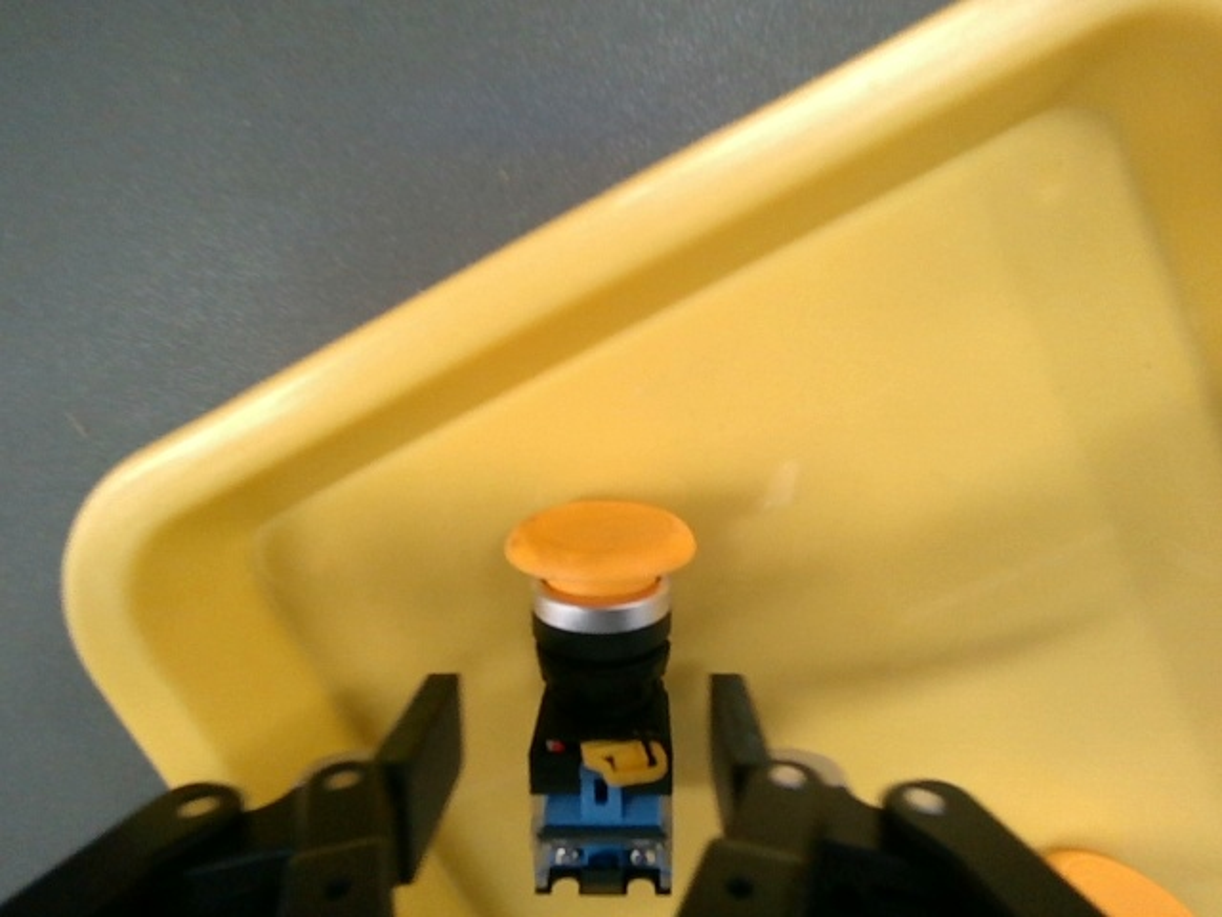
The length of the yellow button at column 600, row 553 is what, in centimeters? Number only. -> 3.6
For this image, determine the depth of the tray. Use centimeters. Number only. -> 16.1
Depth estimate for the yellow button at column 600, row 553, please. Use centimeters. Number only. -> 13.7
